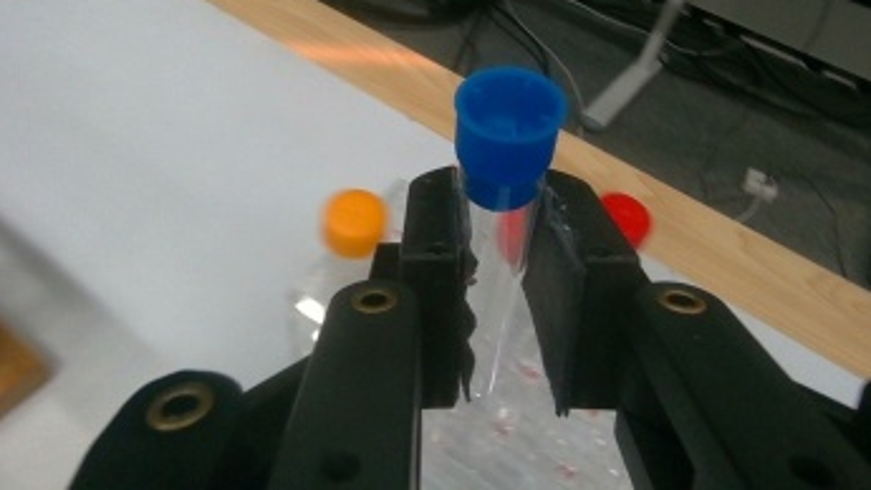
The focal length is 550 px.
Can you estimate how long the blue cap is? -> 19 mm
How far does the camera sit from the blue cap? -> 69 mm
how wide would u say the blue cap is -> 12 mm
